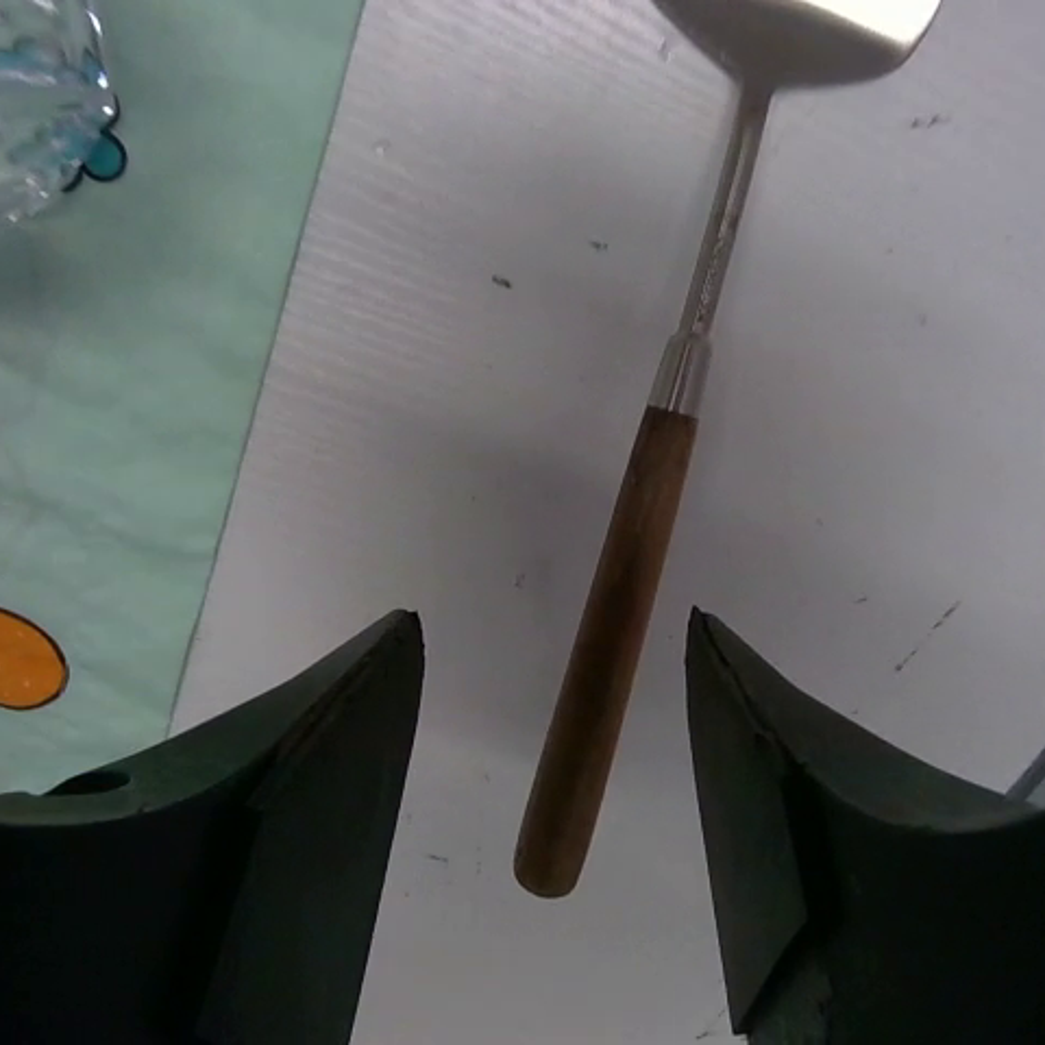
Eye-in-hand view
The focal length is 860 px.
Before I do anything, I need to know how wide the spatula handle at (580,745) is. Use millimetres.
Looks like 12 mm.
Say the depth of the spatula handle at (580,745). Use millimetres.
Roughly 168 mm from the viewpoint.
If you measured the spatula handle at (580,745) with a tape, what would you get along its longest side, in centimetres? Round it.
About 10 cm, I think.
